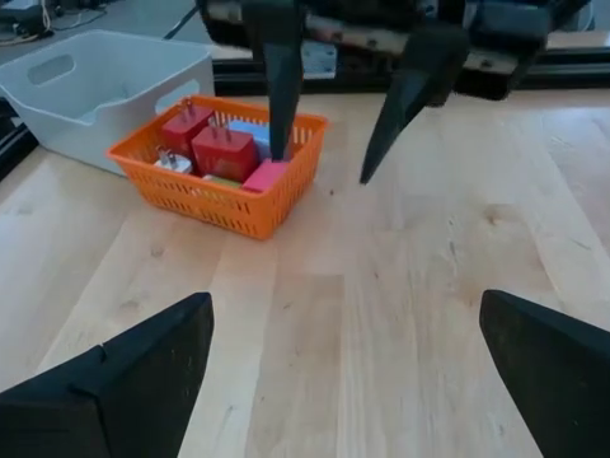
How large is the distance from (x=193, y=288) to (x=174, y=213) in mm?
90

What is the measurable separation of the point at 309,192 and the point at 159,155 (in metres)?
0.133

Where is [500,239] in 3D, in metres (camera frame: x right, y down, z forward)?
(0.145, 0.008, 0.304)

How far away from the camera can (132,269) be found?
31.1cm

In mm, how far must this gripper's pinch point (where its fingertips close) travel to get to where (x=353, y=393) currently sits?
140

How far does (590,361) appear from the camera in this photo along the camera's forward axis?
0.069m

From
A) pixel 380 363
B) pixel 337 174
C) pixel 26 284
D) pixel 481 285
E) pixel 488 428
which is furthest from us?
pixel 337 174

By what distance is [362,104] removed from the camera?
18.47 inches

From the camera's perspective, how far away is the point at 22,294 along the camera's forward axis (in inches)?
11.85

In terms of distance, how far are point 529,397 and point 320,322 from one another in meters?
0.183

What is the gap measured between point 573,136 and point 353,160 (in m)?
0.214

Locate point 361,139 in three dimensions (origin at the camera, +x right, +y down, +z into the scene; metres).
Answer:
(0.057, -0.091, 0.418)

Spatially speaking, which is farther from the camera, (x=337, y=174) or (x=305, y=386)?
(x=337, y=174)

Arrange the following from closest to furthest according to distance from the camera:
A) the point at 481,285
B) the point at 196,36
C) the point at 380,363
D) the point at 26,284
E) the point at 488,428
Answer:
the point at 488,428, the point at 380,363, the point at 481,285, the point at 26,284, the point at 196,36

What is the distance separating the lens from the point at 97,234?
0.343 meters

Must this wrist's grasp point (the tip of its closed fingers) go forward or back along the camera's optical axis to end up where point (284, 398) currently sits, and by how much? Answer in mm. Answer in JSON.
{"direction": "forward", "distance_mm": 120}

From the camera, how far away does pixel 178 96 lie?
15.59 inches

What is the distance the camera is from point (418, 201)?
1.122 ft

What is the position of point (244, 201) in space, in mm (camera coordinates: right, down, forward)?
(-42, -19, 290)

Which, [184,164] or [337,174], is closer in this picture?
[184,164]

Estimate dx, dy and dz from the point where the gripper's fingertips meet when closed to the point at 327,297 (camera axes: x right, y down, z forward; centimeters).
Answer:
(0.4, 2.6, 16.9)

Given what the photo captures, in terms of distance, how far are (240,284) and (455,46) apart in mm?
197

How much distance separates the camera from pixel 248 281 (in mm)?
294

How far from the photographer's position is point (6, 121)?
0.476m

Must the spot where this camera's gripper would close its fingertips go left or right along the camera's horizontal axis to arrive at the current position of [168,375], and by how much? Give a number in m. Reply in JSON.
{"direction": "left", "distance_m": 0.037}

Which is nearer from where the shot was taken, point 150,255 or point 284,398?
point 284,398

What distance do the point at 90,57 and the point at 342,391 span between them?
48.4 cm
